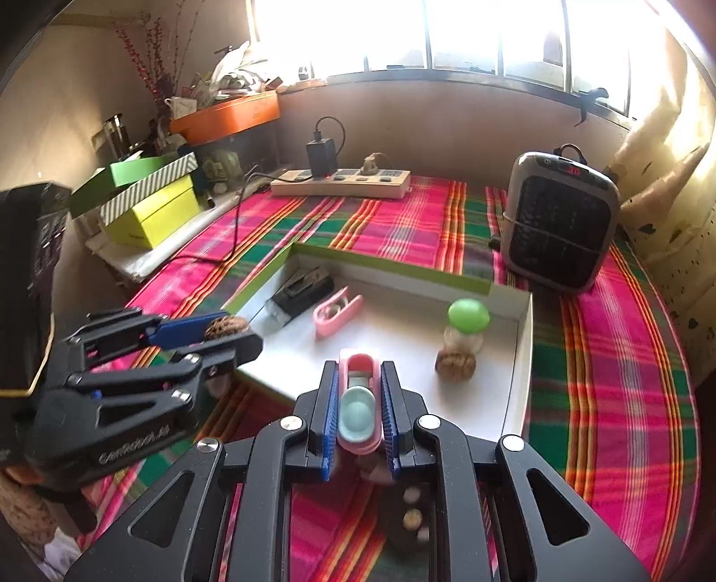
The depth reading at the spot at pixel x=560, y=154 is 19.7 centimeters.
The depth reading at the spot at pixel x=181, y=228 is 46.3 centimeters.
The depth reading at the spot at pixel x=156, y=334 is 12.8 centimeters.
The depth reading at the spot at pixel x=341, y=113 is 51.3 centimeters.
